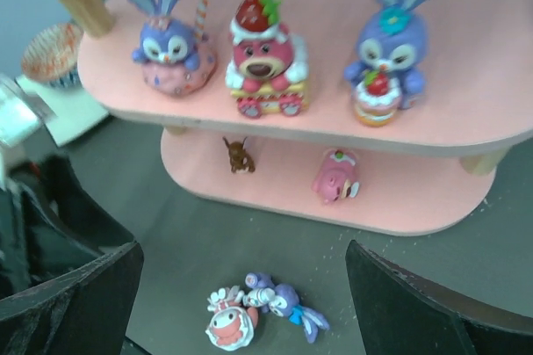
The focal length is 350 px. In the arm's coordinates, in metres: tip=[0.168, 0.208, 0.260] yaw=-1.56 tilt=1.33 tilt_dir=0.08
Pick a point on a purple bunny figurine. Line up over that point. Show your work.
Purple bunny figurine: pixel (284, 306)
Where the gripper would land: (307, 317)
Offset right in the picture ≈ -0.021 m
Offset up in the picture ≈ 0.011 m
Picture right, in the arm's axes = (cos(yaw), sin(yaw)) = (cos(-1.56), sin(-1.56)) = (0.011, -1.000)
Picture up, in the arm's axes = (-sin(yaw), cos(yaw)) = (1.000, 0.011)
Move = offset right * picture right + offset up * picture up = -0.021 * (0.011, -1.000) + 0.011 * (1.000, 0.011) = (0.011, 0.021) m
New position = tip + move = (0.168, 0.208) + (0.011, 0.021) = (0.179, 0.229) m
Length of the move = sqrt(0.011^2 + 0.021^2) = 0.024 m
Lined up before the move (within 0.02 m)? 0.024 >= 0.02, so no
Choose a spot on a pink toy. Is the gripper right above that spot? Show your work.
Pink toy: pixel (230, 331)
Where the gripper would land: (307, 317)
Offset right in the picture ≈ -0.076 m
Offset up in the picture ≈ -0.012 m
Picture right, in the arm's axes = (cos(yaw), sin(yaw)) = (cos(-1.56), sin(-1.56)) = (0.011, -1.000)
Picture up, in the arm's axes = (-sin(yaw), cos(yaw)) = (1.000, 0.011)
Move = offset right * picture right + offset up * picture up = -0.076 * (0.011, -1.000) + (-0.012) * (1.000, 0.011) = (-0.013, 0.076) m
New position = tip + move = (0.168, 0.208) + (-0.013, 0.076) = (0.155, 0.284) m
Length of the move = sqrt((-0.013)^2 + 0.076^2) = 0.077 m
Lined up (within 0.02 m)? 0.077 >= 0.02, so no
